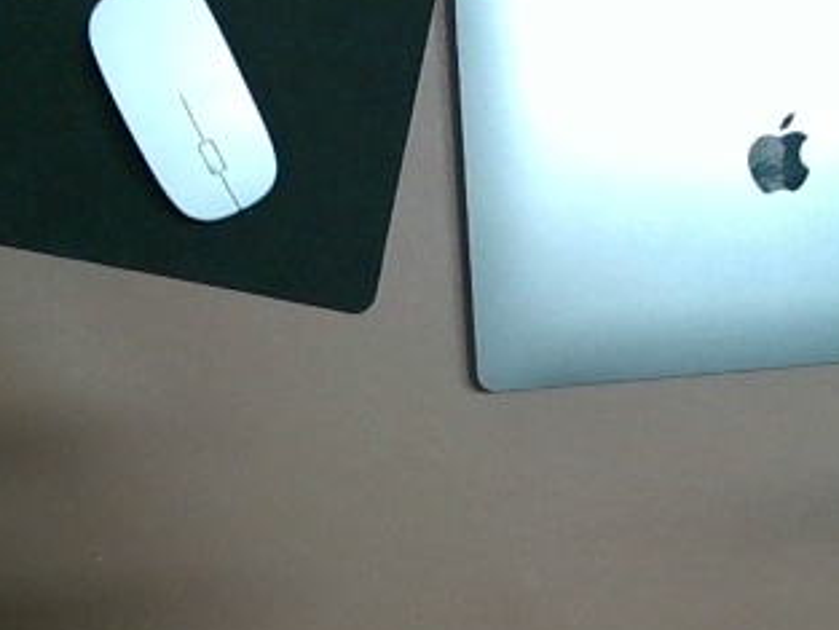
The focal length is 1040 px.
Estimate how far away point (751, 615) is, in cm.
56.7
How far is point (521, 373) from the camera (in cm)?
52.3
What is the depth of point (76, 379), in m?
0.52
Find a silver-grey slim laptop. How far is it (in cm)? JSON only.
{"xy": [778, 143], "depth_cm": 49.8}
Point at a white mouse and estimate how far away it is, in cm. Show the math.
Location: (159, 44)
Opposite edges: (126, 125), (236, 70)
Span in the image = √((236 − 126)² + (125 − 70)²) = 123 px
Physical span ≈ 5.6 cm
Depth = focal length × physical span / span in the image = 1040 × 5.6 / 123 = 47.3 cm
